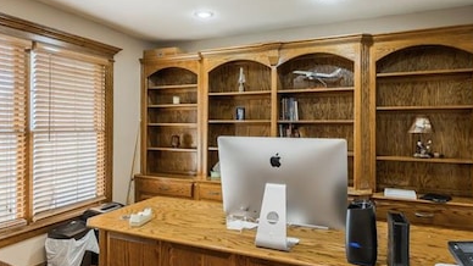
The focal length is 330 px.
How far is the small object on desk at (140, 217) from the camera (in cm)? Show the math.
Opposite edges: (128, 222), (152, 213)
Physical span ≈ 16.8 cm
Apparent span = √((152 - 128)² + (222 - 213)²) = 26 px
Distance = focal length × physical span / apparent span = 330 × 16.8 / 26 = 213.2 cm
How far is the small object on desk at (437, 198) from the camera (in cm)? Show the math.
Opposite edges: (419, 196), (451, 199)
Physical span ≈ 29.6 cm
Apparent span = √((451 - 419)² + (199 - 196)²) = 32 px
Distance = focal length × physical span / apparent span = 330 × 29.6 / 32 = 305.2 cm
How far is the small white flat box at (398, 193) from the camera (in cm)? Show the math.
Opposite edges: (383, 192), (417, 196)
Physical span ≈ 33.4 cm
Apparent span = √((417 - 383)² + (196 - 192)²) = 34 px
Distance = focal length × physical span / apparent span = 330 × 33.4 / 34 = 324.2 cm
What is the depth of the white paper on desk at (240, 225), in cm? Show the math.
Opposite edges: (225, 224), (257, 226)
Physical span ≈ 19.9 cm
Apparent span = √((257 - 225)² + (226 - 224)²) = 32 px
Distance = focal length × physical span / apparent span = 330 × 19.9 / 32 = 205.2 cm
